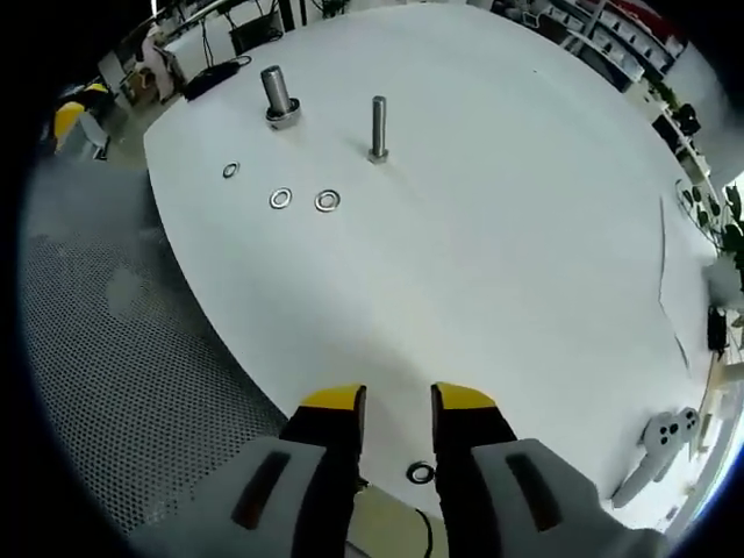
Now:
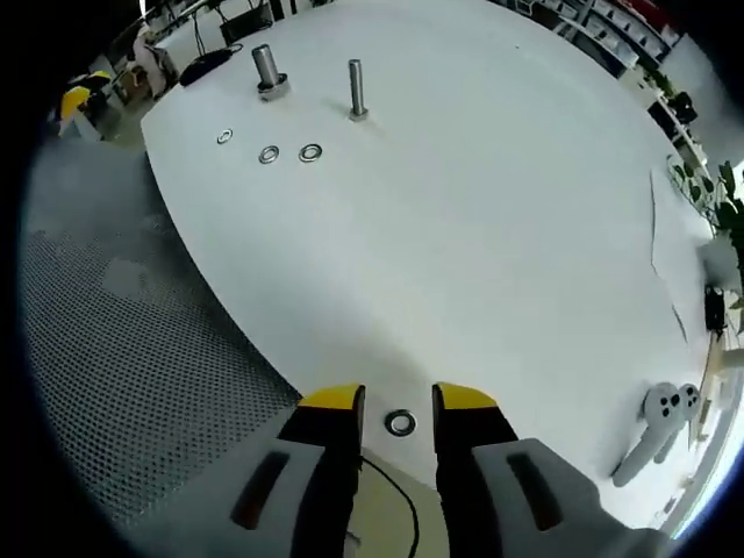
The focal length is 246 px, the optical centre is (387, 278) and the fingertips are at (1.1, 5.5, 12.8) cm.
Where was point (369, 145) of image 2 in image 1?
[390, 195]
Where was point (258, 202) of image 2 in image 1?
[271, 255]
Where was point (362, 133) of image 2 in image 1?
[382, 177]
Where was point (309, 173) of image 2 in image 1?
[326, 225]
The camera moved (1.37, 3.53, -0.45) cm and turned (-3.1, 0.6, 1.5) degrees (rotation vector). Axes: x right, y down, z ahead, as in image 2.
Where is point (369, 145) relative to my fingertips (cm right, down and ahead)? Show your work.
In image 1: (390, 195)
Lens distortion: too large to triangulate
Estimated depth ≈ 17.8 cm
Right of the camera ≈ -1.5 cm
Down from the camera ≈ -10.7 cm
From the fingertips = (right, down, depth) − fingertips = (-1.5, -10.7, 17.8) − (1.1, 5.5, 12.8) = (-2.6, -16.2, 5.0) cm
Would closing now pinch that exact spot? no
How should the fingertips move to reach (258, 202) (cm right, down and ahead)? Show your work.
In image 1: (271, 255)
Lens distortion: too large to triangulate
Estimated depth ≈ 16.6 cm
Right of the camera ≈ -10.0 cm
Down from the camera ≈ -5.8 cm
From the fingertips = (right, down, depth) − fingertips = (-10.0, -5.8, 16.6) − (1.1, 5.5, 12.8) = (-11.1, -11.3, 3.8) cm
Would closing now pinch that exact spot? no
